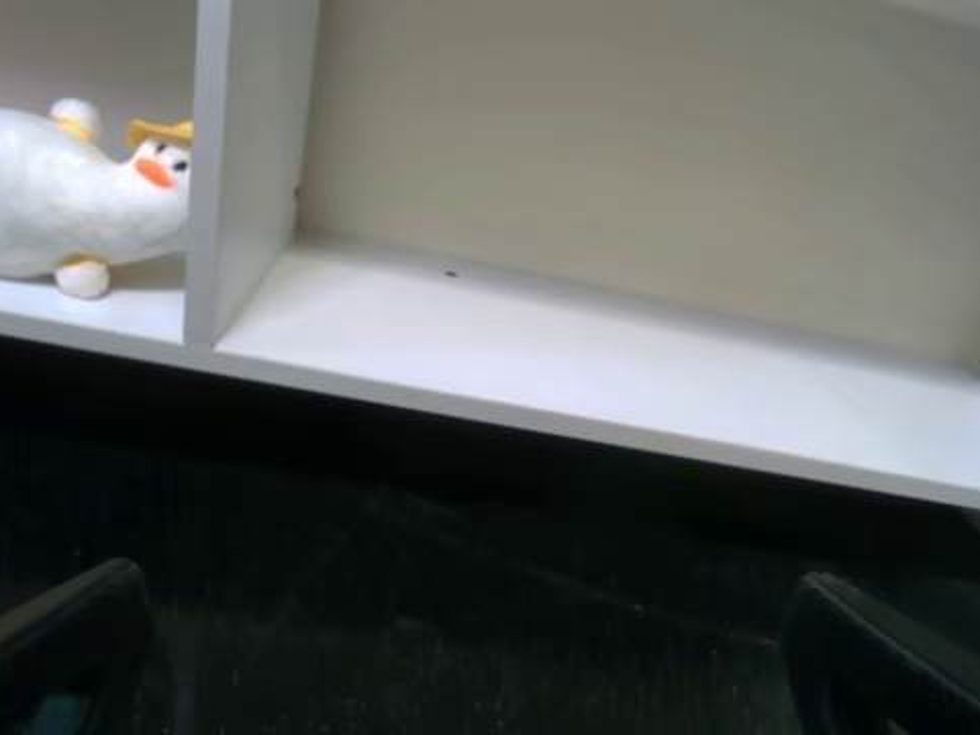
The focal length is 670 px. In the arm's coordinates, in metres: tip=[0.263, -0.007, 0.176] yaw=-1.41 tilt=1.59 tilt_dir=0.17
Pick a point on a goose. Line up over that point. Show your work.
Goose: at (45, 194)
Going straight down, the gripper lands: below the image
Error right in the image ≈ -0.187 m
Error up in the image ≈ 0.214 m
Image right, in the arm's axes = (cos(yaw), sin(yaw)) = (cos(-1.41), sin(-1.41)) = (0.160, -0.987)
Image up, in the arm's axes = (-sin(yaw), cos(yaw)) = (0.987, 0.160)
Move = error right · image right + error up · image up = -0.187 · (0.160, -0.987) + 0.214 · (0.987, 0.160) = (0.181, 0.219) m
Target = tip + move = (0.263, -0.007) + (0.181, 0.219) = (0.444, 0.212) m
Length of the move = √(0.181² + 0.219²) = 0.284 m
Lined up before moving (within 0.02 m)? 0.284 ≥ 0.02, so no
